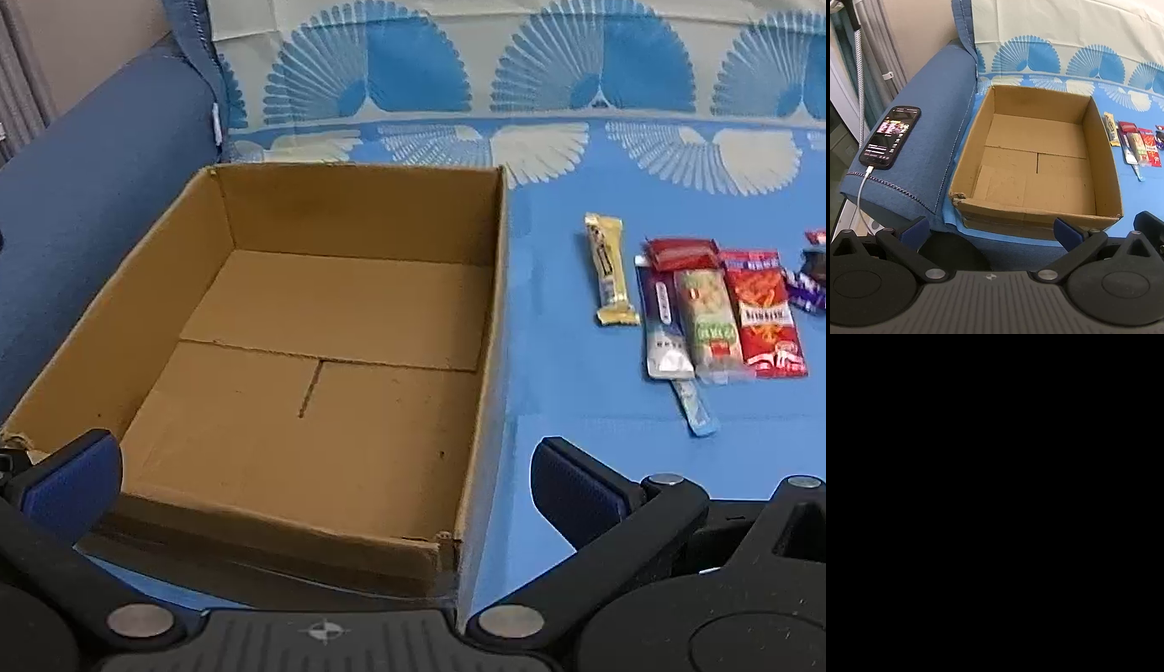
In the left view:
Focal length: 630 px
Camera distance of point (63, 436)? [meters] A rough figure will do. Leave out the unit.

0.38

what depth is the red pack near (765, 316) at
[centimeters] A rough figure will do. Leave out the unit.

51

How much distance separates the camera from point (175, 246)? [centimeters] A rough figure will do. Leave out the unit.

53

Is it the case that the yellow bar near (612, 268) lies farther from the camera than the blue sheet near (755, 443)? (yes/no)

yes

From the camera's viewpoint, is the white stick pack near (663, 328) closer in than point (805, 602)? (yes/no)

no

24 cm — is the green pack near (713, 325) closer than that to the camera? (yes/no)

no

